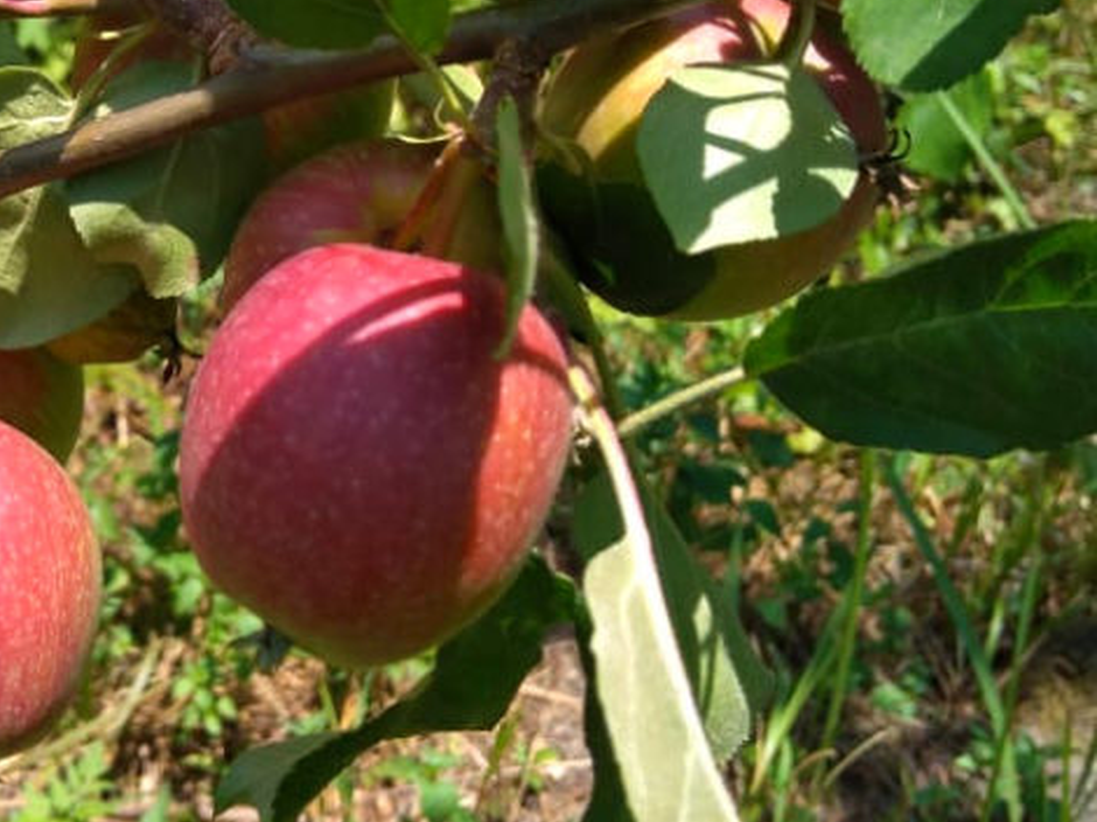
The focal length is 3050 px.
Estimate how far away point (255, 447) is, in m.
0.590
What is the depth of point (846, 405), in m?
0.640
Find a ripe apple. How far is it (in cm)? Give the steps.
Position in the image: (372, 449)
Edges: (299, 641), (442, 262)
Span in the image = sqrt((442 - 299)**2 + (641 - 262)**2) = 405 px
Real span ~ 7.8 cm
Depth = focal length * real span / span in the image = 3050 * 7.8 / 405 = 58.7 cm
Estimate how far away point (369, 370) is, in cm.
58.0
